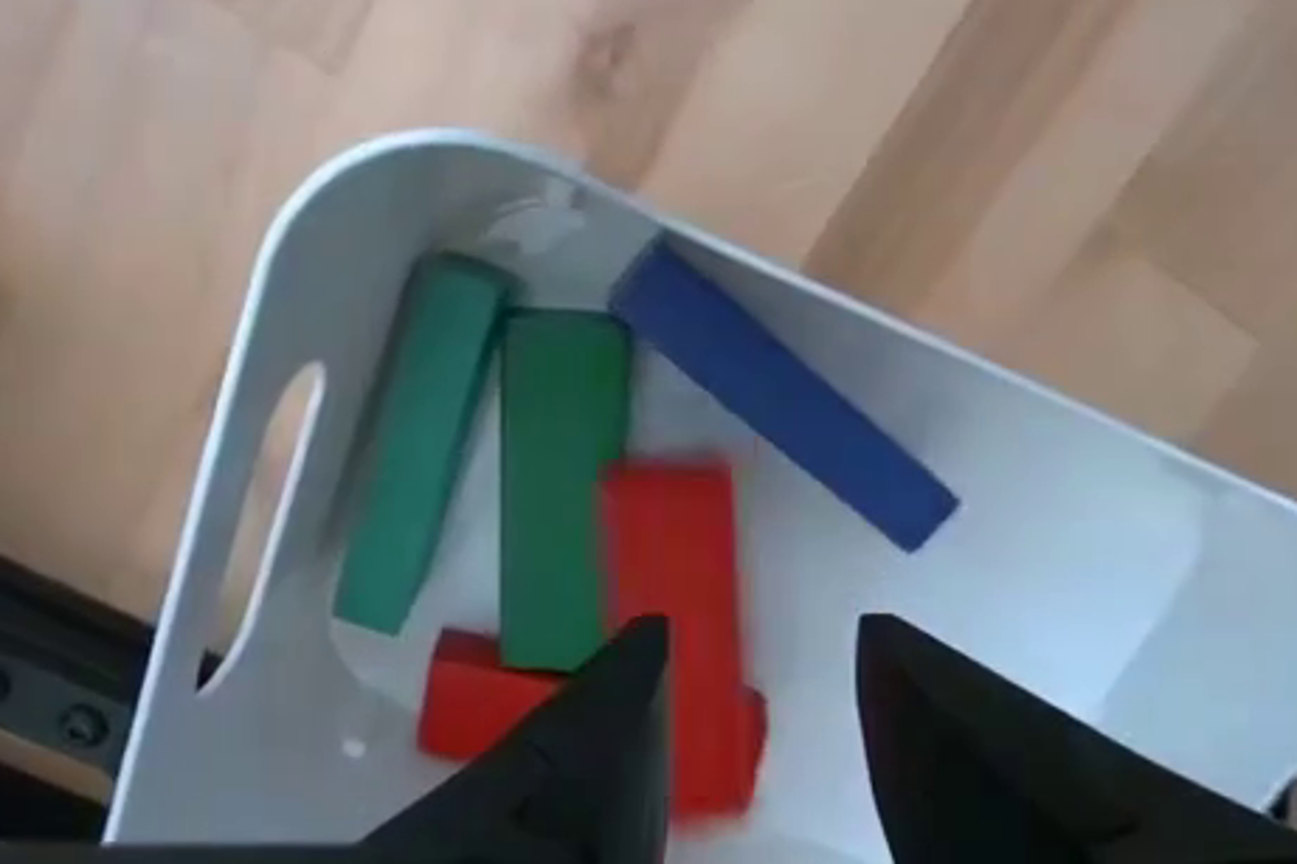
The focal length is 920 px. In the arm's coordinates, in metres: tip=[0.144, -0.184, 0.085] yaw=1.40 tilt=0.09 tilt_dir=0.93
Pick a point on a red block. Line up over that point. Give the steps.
Red block: at (671, 547)
Spot straight below the gripper: (685, 428)
Offset right in the image ≈ -0.004 m
Offset up in the image ≈ -0.018 m
Image right, in the arm's axes = (cos(yaw), sin(yaw)) = (cos(1.40), sin(1.40)) = (0.170, 0.985)
Image up, in the arm's axes = (-sin(yaw), cos(yaw)) = (-0.985, 0.170)
Move = offset right × image right + offset up × image up = -0.004 × (0.170, 0.985) + (-0.018) × (-0.985, 0.170) = (0.017, -0.007) m
Target = tip + move = (0.144, -0.184) + (0.017, -0.007) = (0.161, -0.191) m
Length of the move = √(0.017² + (-0.007)²) = 0.018 m
Lined up to begin with (within 0.02 m)? 0.018 < 0.02, so yes
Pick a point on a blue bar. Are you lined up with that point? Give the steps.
Blue bar: at (777, 395)
Spot straight below the gripper: (685, 428)
Offset right in the image ≈ 0.015 m
Offset up in the image ≈ 0.016 m
Image right, in the arm's axes = (cos(yaw), sin(yaw)) = (cos(1.40), sin(1.40)) = (0.170, 0.985)
Image up, in the arm's axes = (-sin(yaw), cos(yaw)) = (-0.985, 0.170)
Move = offset right × image right + offset up × image up = 0.015 × (0.170, 0.985) + 0.016 × (-0.985, 0.170) = (-0.013, 0.017) m
Target = tip + move = (0.144, -0.184) + (-0.013, 0.017) = (0.131, -0.167) m
Length of the move = √((-0.013)² + 0.017²) = 0.021 m
Lined up (within 0.02 m)? 0.021 ≥ 0.02, so no
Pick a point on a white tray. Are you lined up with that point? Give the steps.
White tray: at (1087, 547)
Spot straight below the gripper: (685, 428)
Offset right in the image ≈ 0.092 m
Offset up in the image ≈ -0.030 m
Image right, in the arm's axes = (cos(yaw), sin(yaw)) = (cos(1.40), sin(1.40)) = (0.170, 0.985)
Image up, in the arm's axes = (-sin(yaw), cos(yaw)) = (-0.985, 0.170)
Move = offset right × image right + offset up × image up = 0.092 × (0.170, 0.985) + (-0.030) × (-0.985, 0.170) = (0.045, 0.086) m
Target = tip + move = (0.144, -0.184) + (0.045, 0.086) = (0.189, -0.098) m
Length of the move = √(0.045² + 0.086²) = 0.097 m
Lined up (within 0.02 m)? 0.097 ≥ 0.02, so no
